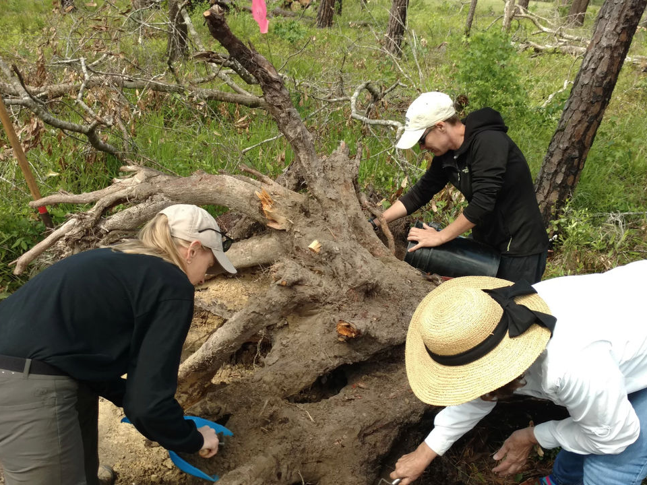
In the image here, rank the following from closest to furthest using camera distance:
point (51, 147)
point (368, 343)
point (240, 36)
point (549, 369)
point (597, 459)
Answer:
point (549, 369)
point (597, 459)
point (368, 343)
point (51, 147)
point (240, 36)

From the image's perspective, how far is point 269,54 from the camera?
657 centimetres

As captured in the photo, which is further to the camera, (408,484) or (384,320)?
(384,320)

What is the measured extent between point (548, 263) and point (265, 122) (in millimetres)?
2806

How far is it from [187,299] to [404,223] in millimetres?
2278

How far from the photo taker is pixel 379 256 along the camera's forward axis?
296cm

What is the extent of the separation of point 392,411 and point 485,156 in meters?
1.38

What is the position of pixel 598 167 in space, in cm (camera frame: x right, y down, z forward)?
(251, -69, 476)

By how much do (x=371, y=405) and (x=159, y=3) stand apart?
4393 mm

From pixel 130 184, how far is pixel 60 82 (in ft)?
7.46

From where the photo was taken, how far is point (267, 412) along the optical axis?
2.29 metres

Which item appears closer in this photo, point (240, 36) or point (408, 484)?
point (408, 484)

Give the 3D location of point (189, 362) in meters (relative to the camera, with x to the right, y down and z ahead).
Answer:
(-0.67, 0.60, 2.48)

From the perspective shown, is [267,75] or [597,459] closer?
[597,459]

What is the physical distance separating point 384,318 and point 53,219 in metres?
2.67

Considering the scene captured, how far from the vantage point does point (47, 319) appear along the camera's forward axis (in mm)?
1536

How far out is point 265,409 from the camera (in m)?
2.30

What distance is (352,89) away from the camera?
210 inches

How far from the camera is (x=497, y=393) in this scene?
65.7 inches

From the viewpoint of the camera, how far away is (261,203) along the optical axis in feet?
9.79

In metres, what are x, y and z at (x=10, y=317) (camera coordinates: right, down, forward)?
(-1.02, 0.25, 1.59)

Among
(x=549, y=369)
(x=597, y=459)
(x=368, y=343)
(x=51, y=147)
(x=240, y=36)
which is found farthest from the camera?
(x=240, y=36)

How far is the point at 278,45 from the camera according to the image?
295 inches
